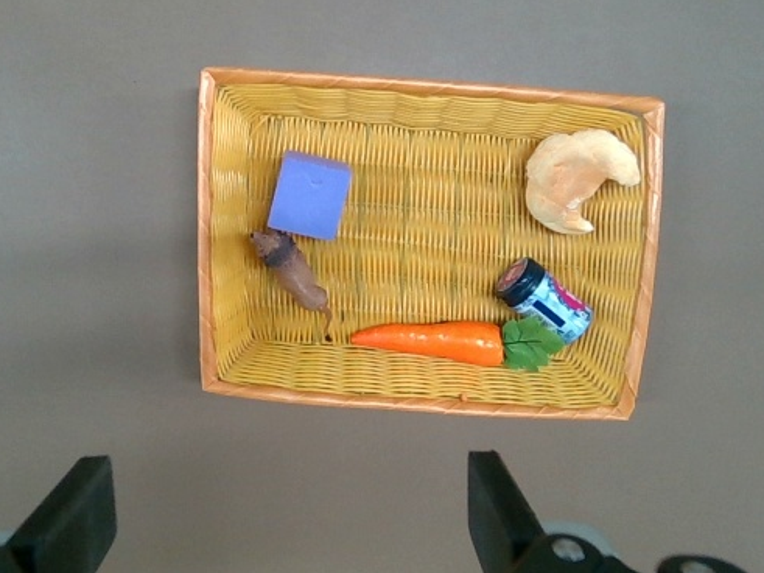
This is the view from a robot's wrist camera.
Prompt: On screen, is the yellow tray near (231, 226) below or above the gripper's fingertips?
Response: Above.

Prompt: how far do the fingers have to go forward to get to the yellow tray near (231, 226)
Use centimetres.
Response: 38.4 centimetres.

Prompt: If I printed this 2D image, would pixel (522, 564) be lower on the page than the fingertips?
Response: Yes.

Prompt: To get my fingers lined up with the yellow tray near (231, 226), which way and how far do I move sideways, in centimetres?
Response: 7.7 centimetres to the left.

